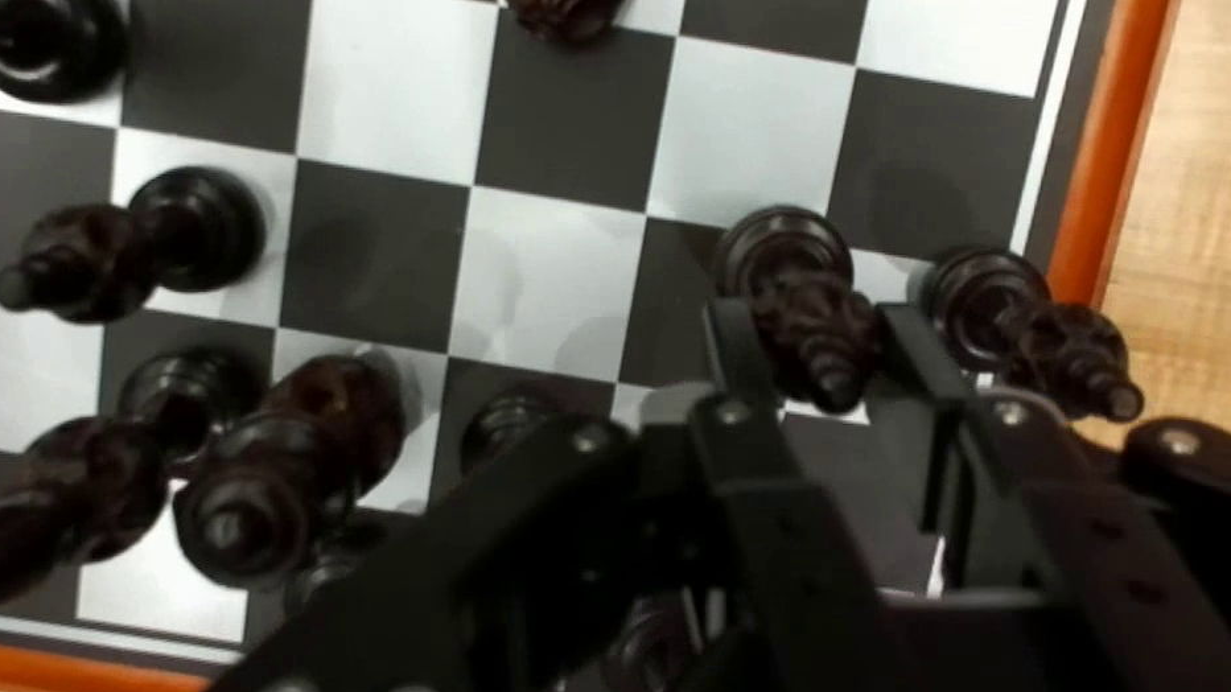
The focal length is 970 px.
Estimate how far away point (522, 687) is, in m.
0.106
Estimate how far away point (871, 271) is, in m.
0.219
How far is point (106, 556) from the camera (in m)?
0.175
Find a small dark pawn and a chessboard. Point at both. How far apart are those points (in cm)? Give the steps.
Small dark pawn: at (181, 242), depth ≈ 20.3 cm
Chessboard: at (503, 180), depth ≈ 21.7 cm
Gap across the image ≈ 6.7 cm
Depth gap = 21.7 − 20.3 = 1.4 cm
Distance = √(gap across the image² + depth gap²) = √(6.7² + 1.4²) = 6.8 cm
